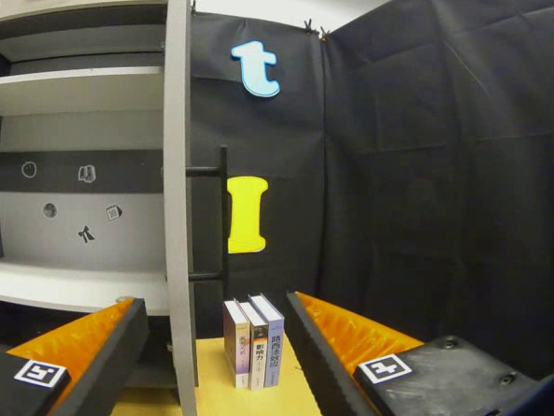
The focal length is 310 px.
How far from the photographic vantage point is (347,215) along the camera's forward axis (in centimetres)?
113.2

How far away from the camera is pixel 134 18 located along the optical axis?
1.413 feet

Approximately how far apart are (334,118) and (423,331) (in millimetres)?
967

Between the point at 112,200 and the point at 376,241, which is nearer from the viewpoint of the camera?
the point at 112,200

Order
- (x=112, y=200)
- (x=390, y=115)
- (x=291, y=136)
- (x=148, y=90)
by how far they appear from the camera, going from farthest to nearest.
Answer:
(x=291, y=136) → (x=390, y=115) → (x=112, y=200) → (x=148, y=90)

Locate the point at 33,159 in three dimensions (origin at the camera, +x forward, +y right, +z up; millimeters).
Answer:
(576, -622, 122)

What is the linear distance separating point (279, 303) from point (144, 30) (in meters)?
1.189

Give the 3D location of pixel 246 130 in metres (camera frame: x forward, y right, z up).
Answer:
(1.096, -0.112, 0.332)

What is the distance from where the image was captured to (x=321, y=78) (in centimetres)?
122.1

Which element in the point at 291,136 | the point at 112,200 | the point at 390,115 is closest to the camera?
the point at 112,200

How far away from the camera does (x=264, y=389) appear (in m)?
0.622

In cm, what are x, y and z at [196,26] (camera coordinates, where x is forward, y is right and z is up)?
(99.4, -29.8, 84.5)

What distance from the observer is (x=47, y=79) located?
361mm

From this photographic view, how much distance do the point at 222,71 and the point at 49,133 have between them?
71.1cm

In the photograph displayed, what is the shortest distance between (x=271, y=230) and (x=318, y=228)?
20.4cm

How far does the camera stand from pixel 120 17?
413 millimetres

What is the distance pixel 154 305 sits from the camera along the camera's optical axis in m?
0.475

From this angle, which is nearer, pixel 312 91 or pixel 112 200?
pixel 112 200

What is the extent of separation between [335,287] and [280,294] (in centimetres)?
22.9

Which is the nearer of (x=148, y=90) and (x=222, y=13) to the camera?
(x=148, y=90)

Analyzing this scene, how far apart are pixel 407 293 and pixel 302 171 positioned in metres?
0.664

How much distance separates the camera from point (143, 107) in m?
0.652

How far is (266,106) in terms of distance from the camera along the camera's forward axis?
1.122 meters
